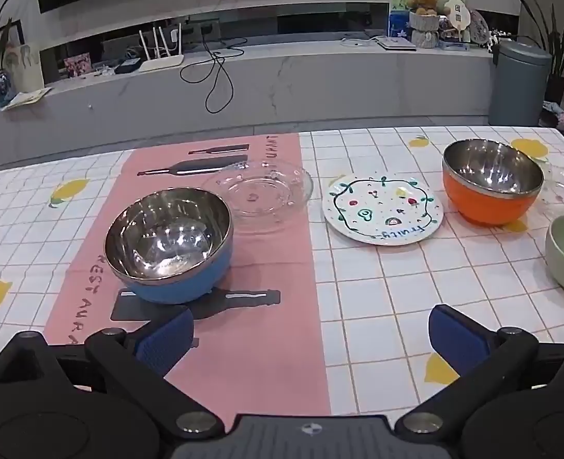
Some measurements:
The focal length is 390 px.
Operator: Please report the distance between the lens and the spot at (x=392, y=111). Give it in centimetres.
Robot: 157.1 cm
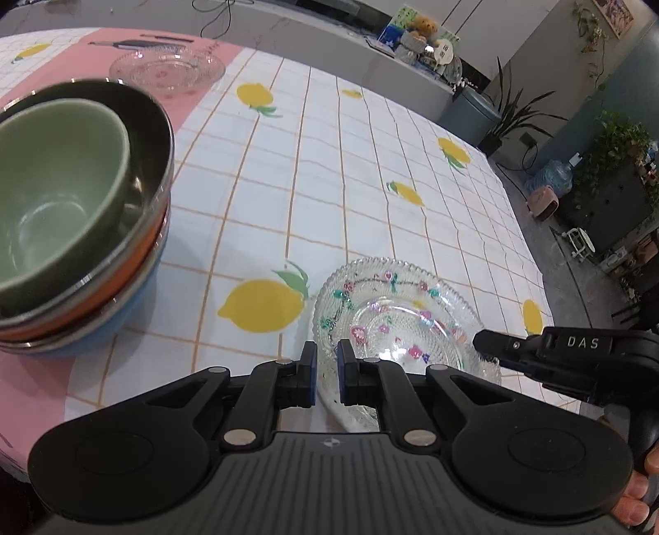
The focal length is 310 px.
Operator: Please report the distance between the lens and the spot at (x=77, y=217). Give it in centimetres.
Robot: 11.1 cm
